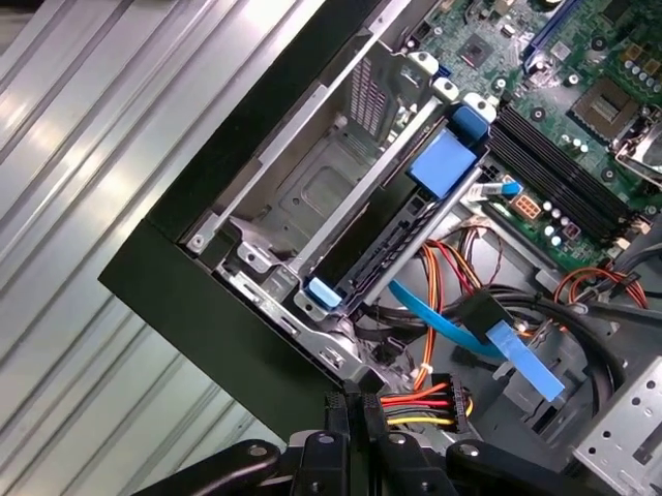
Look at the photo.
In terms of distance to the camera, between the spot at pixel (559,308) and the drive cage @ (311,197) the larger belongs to the drive cage @ (311,197).
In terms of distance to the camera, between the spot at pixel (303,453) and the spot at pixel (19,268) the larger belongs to the spot at pixel (19,268).
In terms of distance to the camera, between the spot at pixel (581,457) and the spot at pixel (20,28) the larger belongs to the spot at pixel (20,28).
